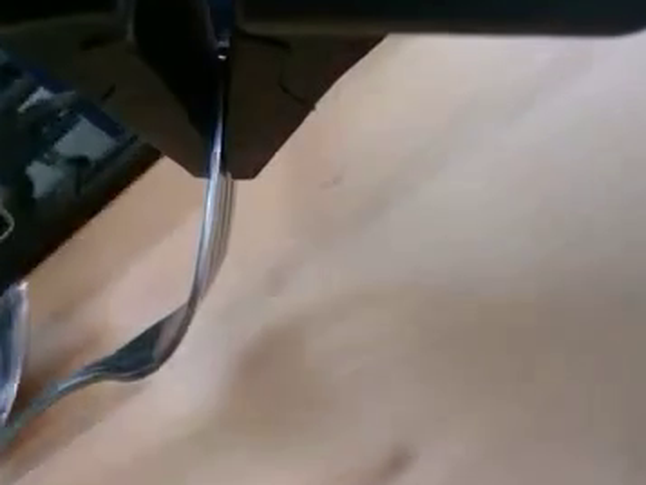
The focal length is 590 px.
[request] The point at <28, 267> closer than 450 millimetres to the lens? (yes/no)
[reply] yes
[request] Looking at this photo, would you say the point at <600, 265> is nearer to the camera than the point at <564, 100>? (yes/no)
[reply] yes
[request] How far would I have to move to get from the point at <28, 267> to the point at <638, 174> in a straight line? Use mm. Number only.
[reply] 208
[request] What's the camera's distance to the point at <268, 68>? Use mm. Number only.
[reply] 64
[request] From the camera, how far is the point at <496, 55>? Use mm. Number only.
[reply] 135
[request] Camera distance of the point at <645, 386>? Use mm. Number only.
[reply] 82
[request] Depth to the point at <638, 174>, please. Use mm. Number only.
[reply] 100
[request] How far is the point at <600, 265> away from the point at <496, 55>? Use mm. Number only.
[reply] 62
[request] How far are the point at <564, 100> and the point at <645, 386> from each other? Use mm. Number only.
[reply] 59
